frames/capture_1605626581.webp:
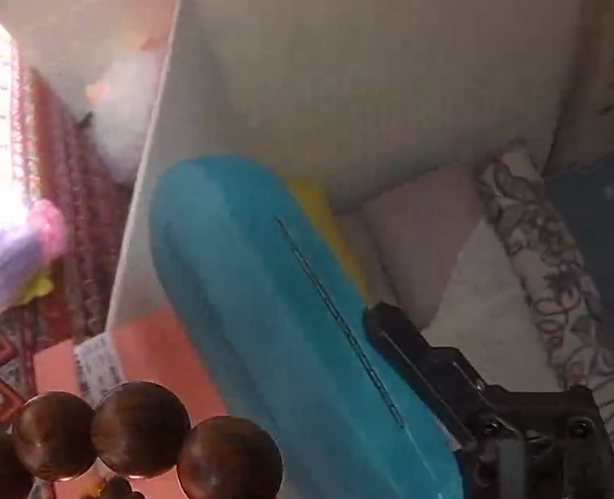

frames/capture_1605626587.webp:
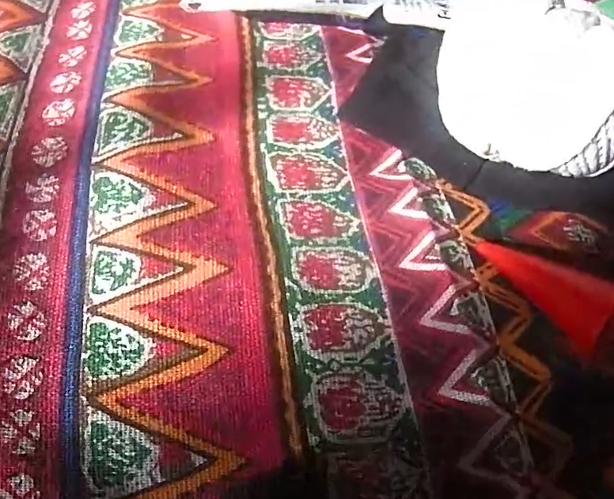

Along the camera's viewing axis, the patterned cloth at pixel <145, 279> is 134 mm out.
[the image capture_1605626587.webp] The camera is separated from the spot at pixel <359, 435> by 114 mm.
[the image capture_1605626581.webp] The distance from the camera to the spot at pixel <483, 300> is 847 mm.
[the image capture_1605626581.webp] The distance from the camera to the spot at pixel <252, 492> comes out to 103 mm.
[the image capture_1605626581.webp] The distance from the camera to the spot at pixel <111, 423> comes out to 115 mm.
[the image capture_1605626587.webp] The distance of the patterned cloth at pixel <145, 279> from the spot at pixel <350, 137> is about 88 mm.
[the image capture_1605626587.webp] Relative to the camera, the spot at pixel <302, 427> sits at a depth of 114 mm.
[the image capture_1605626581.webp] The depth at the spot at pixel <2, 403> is 248 mm.
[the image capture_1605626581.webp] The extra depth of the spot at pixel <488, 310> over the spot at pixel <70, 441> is 720 mm.
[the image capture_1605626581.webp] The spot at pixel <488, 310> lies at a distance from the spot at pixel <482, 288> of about 43 mm.
